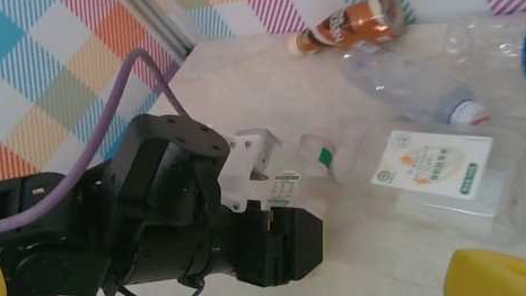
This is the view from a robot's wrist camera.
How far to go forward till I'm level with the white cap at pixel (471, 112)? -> 28.6 cm
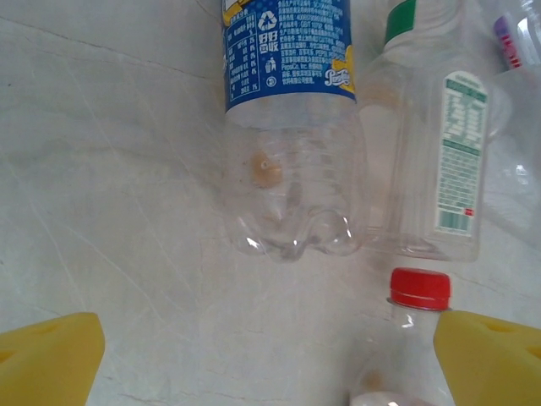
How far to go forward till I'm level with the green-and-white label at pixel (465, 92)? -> 9.4 cm
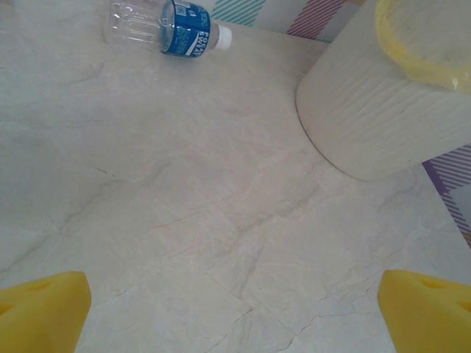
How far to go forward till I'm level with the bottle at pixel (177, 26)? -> 31.3 cm
